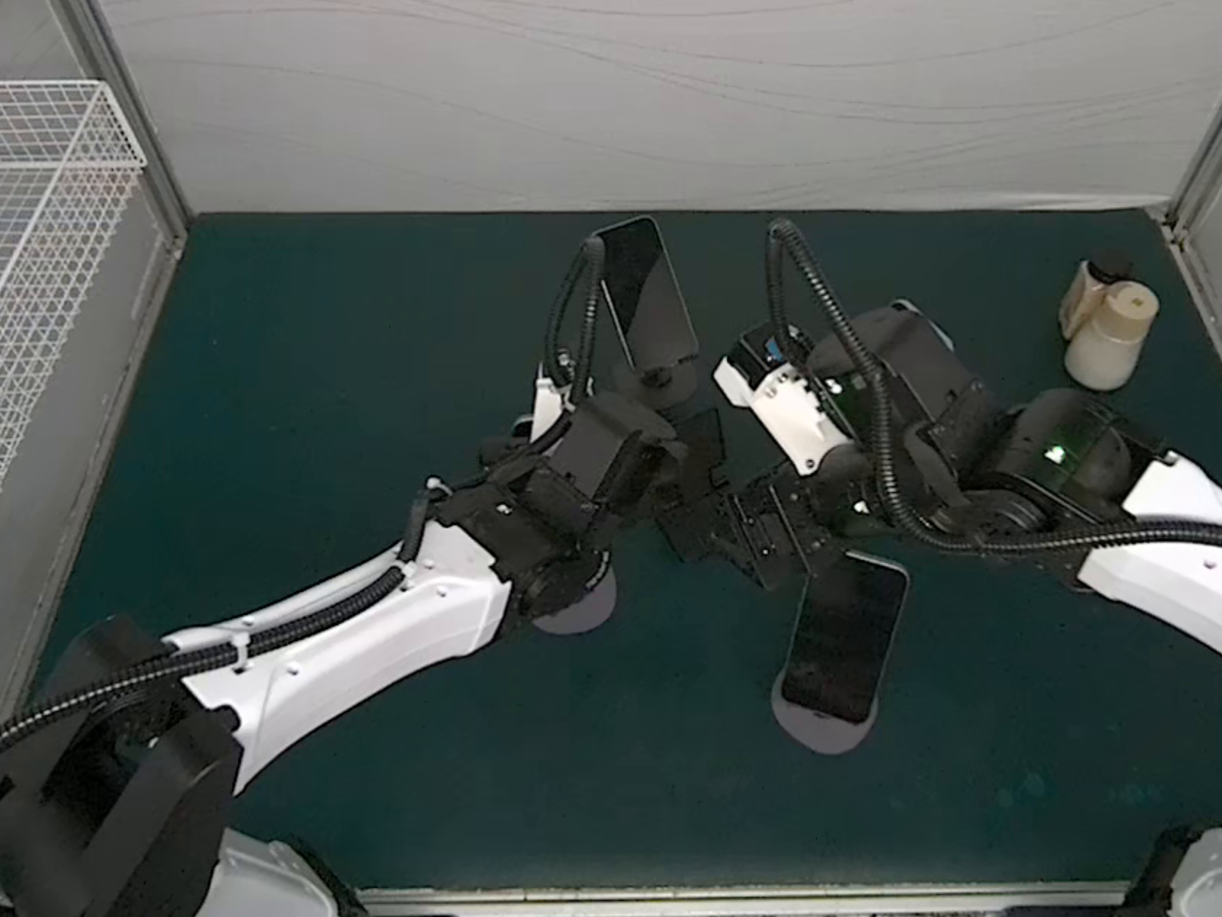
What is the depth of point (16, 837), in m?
0.444
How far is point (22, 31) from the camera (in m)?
0.991
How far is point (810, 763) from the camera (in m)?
0.855
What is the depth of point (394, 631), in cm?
52.3
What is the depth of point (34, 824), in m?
0.444
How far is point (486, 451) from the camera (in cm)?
79.0
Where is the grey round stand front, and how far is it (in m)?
(833, 734), 0.854 m
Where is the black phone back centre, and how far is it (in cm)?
(633, 258), 102.2 cm
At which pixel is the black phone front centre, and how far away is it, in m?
(865, 599), 0.745 m
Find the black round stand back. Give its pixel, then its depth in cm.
(646, 388), 109.3 cm
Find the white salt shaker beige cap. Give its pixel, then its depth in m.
(1105, 356), 1.063 m
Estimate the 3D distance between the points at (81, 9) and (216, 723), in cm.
83.4
